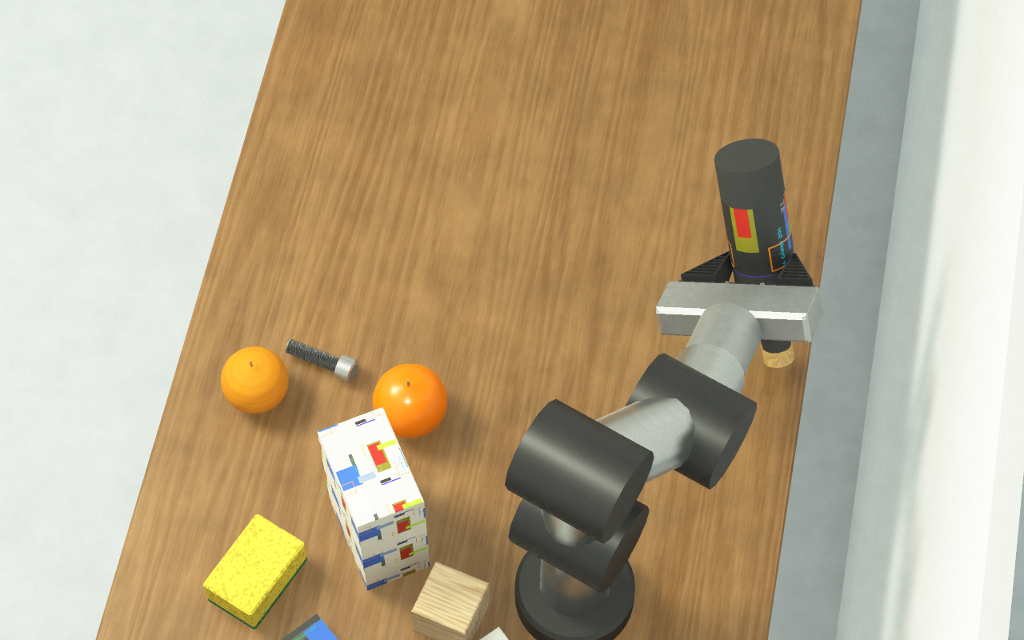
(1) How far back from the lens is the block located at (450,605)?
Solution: 2.03 m
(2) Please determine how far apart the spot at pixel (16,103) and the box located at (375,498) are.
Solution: 1.40 m
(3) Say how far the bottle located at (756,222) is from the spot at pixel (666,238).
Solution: 0.23 m
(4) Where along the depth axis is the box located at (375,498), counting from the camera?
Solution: 1.97 m
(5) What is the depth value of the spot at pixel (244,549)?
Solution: 2.07 m
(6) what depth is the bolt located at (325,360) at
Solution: 2.18 m
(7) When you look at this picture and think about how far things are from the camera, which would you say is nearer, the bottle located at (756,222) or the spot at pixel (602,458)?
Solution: The spot at pixel (602,458)
